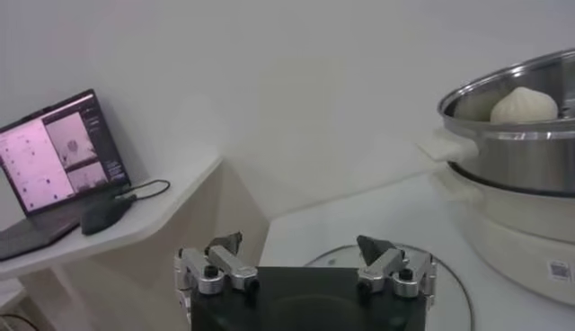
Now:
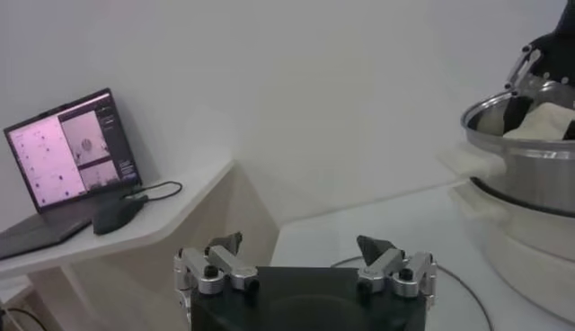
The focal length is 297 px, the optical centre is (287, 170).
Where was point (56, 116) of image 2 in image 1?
[40, 119]
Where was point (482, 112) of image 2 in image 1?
[459, 99]
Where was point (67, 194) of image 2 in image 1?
[56, 197]
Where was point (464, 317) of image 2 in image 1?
[446, 297]
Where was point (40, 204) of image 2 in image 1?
[29, 208]
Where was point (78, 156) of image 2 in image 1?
[65, 158]
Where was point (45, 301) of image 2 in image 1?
[39, 306]
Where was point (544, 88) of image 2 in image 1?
[517, 74]
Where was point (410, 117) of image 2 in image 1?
[393, 107]
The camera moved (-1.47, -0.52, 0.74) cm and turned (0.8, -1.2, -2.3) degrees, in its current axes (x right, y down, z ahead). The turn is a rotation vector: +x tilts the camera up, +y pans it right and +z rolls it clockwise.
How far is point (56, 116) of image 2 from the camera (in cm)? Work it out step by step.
In image 1: (40, 119)
Lens distortion: small
Corrected for the turn = (40, 119) rotated by (-0.8, 1.2, 2.3) degrees = (53, 115)
Shift in x = 53 − 56 = -3 px, too small to triangulate
Estimated depth ≈ 75.9 cm
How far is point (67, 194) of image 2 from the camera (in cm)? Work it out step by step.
In image 1: (56, 197)
Lens distortion: small
Corrected for the turn = (56, 197) rotated by (-0.8, 1.2, 2.3) degrees = (65, 192)
Shift in x = 65 − 67 = -2 px, too small to triangulate
Estimated depth ≈ 79.4 cm
